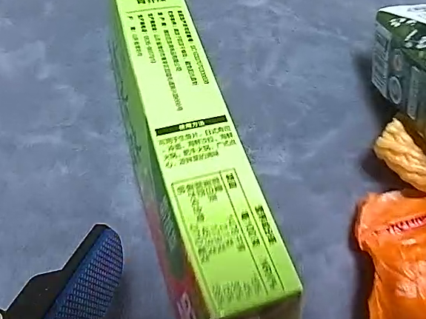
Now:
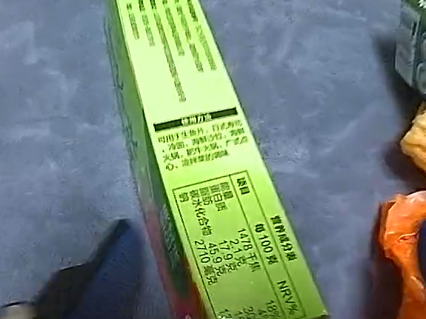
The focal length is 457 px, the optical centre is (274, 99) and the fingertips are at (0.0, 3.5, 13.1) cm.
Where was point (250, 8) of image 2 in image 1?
[240, 29]
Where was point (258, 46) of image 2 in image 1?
[247, 63]
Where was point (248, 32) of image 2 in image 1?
[238, 50]
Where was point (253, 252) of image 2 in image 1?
[239, 235]
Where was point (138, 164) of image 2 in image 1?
[140, 166]
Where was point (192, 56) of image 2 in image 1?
[187, 72]
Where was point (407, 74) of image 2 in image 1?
[381, 87]
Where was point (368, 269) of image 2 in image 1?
[345, 259]
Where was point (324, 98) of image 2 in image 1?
[306, 109]
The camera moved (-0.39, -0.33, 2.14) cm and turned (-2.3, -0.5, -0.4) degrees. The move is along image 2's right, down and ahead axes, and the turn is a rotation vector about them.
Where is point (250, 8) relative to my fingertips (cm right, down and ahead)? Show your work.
Match in image 1: (240, 29)
Lens distortion: small
Without the rotation = (240, 29) rotated by (2.3, 0.5, 0.4) degrees = (244, 10)
Disparity in x = 244 - 250 = -6 px, too small to triangulate
Depth by eye ≈ 21.0 cm
Right of the camera = (x - centre x) × depth / focal length = (250 - 274) × 21.0 / 457 = -1.1 cm
Down from the camera = (y - centre y) × depth / focal length = (8 - 99) × 21.0 / 457 = -4.2 cm
Offset = (right, down, depth) - fingertips = (-1.1, -4.2, 21.0) - (0.0, 3.5, 13.1) = (-1.1, -7.7, 7.9) cm
Between the fingers? no
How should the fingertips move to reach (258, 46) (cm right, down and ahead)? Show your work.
Match in image 1: (247, 63)
Lens distortion: small
Without the rotation = (247, 63) rotated by (2.3, 0.5, 0.4) degrees = (251, 44)
Disparity in x = 251 - 258 = -7 px, too small to triangulate
Depth by eye ≈ 19.8 cm
Right of the camera = (x - centre x) × depth / focal length = (258 - 274) × 19.8 / 457 = -0.7 cm
Down from the camera = (y - centre y) × depth / focal length = (46 - 99) × 19.8 / 457 = -2.3 cm
Offset = (right, down, depth) - fingertips = (-0.7, -2.3, 19.8) - (0.0, 3.5, 13.1) = (-0.7, -5.8, 6.7) cm
Between the fingers? no
